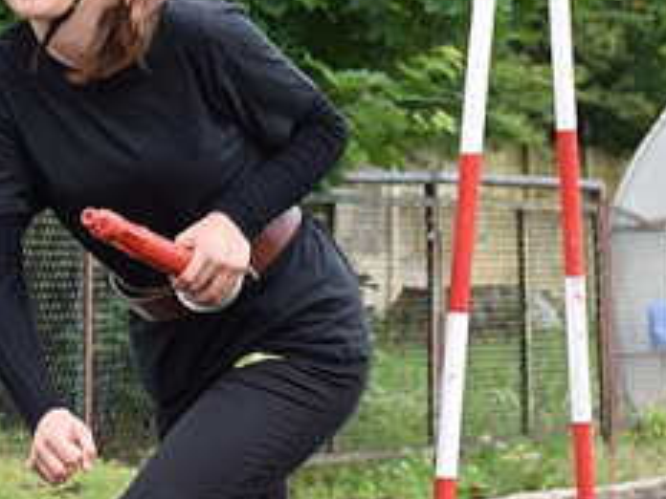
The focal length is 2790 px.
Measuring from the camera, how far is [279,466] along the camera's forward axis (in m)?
4.89

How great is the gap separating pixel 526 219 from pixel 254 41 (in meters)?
11.6

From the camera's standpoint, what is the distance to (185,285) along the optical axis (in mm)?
4648

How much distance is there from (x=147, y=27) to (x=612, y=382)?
12400 millimetres

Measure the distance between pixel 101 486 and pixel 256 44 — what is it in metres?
8.04

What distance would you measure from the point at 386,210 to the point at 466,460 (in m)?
1.48

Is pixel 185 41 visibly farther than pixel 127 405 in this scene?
No

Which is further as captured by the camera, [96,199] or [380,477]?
[380,477]

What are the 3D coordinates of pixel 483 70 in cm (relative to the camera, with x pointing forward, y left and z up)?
(499, -27, 32)

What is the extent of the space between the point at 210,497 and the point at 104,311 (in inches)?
334

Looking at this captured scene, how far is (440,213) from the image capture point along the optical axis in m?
15.2

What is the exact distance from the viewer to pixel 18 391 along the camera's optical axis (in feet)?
15.7

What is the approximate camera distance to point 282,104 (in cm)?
490

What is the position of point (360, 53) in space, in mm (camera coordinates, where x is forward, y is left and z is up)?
(16984, -166, 1188)

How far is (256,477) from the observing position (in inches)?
191

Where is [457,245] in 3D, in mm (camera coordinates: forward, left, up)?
(4960, -222, 8)

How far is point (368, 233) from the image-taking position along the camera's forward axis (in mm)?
14661

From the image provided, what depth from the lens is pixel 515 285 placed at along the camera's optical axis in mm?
16182

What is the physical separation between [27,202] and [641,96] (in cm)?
3635

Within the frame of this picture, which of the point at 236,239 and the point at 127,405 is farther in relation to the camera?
the point at 127,405

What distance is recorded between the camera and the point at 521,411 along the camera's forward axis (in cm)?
1615
